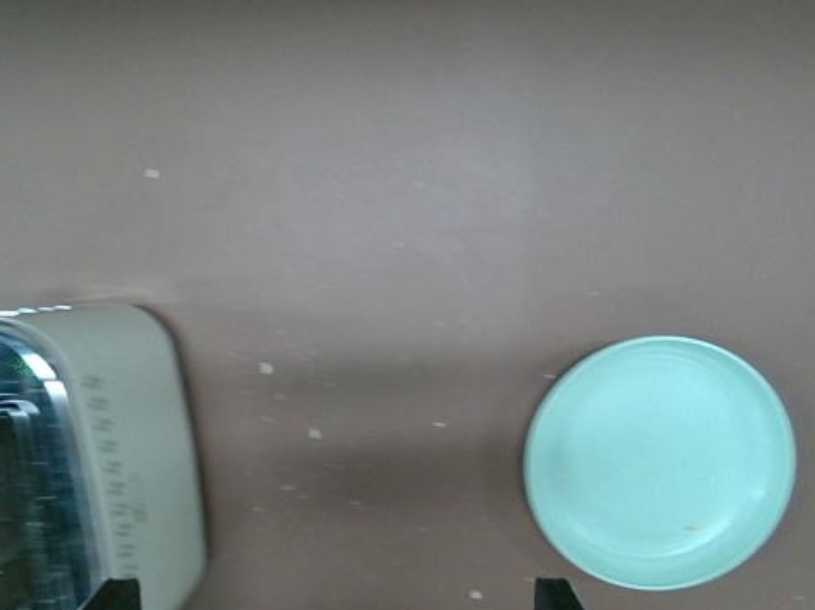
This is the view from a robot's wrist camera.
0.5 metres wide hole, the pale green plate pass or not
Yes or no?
yes

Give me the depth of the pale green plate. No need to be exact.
0.52 metres

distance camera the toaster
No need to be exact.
0.44 metres

